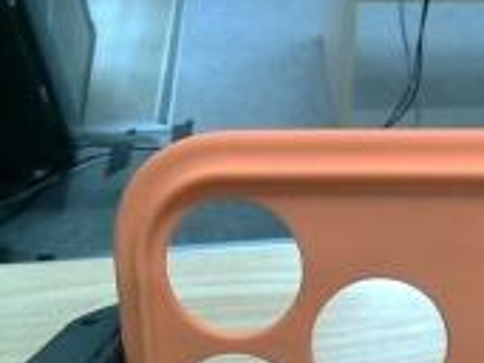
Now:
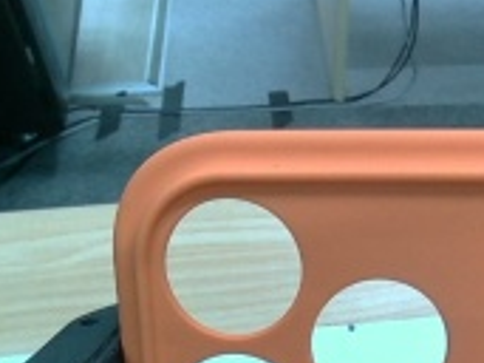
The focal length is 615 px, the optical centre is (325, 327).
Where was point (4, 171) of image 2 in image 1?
[15, 206]
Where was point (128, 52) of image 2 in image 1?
[139, 91]
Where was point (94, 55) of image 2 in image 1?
[106, 94]
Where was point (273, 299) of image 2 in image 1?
hidden
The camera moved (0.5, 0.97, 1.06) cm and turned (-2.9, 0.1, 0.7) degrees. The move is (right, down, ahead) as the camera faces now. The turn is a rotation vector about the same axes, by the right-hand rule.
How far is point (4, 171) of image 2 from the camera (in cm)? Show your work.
Same point in image 1: (15, 206)
Lens distortion: small
With the camera's turn undone = (15, 206) rotated by (2.9, -0.1, -0.7) degrees = (9, 177)
Parallax in y = 177 - 171 = 6 px, too small to triangulate
Depth ~ 127.8 cm
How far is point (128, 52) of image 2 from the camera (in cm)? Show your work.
Same point in image 1: (139, 91)
Lens distortion: small
With the camera's turn undone = (139, 91) rotated by (2.9, -0.1, -0.7) degrees = (131, 57)
Parallax in y = 57 - 52 = 5 px, too small to triangulate
Depth ~ 158.7 cm
